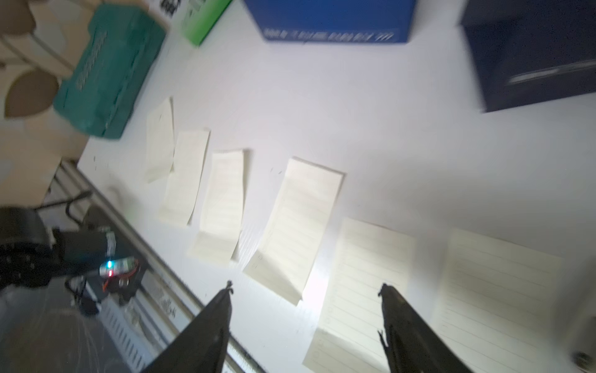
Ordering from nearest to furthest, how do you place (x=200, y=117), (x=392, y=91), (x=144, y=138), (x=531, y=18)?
(x=531, y=18) → (x=392, y=91) → (x=200, y=117) → (x=144, y=138)

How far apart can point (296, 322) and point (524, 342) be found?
0.597 ft

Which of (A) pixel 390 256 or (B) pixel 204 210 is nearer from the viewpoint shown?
(A) pixel 390 256

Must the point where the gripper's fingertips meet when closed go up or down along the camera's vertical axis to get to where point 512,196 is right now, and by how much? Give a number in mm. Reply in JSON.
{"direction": "up", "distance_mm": 40}

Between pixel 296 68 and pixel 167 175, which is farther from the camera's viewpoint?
pixel 167 175

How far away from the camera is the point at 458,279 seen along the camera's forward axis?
17.4 centimetres

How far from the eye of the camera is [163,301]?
295 millimetres

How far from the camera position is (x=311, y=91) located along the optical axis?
263 millimetres

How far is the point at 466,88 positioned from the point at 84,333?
2.056ft

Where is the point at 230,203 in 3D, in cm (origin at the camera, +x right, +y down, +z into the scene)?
(-9.7, 2.6, 27.9)

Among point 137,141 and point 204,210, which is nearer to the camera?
point 204,210

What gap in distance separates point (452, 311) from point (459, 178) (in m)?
0.105

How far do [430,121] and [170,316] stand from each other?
0.388 m

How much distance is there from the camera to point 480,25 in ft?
0.614

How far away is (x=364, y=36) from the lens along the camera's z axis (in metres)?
0.240

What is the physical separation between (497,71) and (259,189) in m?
0.246

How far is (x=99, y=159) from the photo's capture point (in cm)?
43.8

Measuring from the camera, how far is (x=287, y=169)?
25.5cm

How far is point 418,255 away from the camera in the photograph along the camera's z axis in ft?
0.614

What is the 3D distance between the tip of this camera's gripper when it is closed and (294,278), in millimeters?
140

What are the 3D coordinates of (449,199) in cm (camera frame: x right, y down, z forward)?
(13.1, 1.4, 18.6)

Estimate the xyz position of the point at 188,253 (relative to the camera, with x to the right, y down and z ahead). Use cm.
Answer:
(-16.0, 9.3, 29.3)

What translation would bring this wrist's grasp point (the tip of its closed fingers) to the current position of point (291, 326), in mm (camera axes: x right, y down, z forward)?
(-12, 90, 124)

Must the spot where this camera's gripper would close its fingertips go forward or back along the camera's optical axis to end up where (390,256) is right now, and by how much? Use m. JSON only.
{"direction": "forward", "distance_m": 0.100}

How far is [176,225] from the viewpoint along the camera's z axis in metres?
0.312

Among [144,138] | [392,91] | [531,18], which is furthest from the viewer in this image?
[144,138]

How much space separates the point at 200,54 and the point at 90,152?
337 millimetres
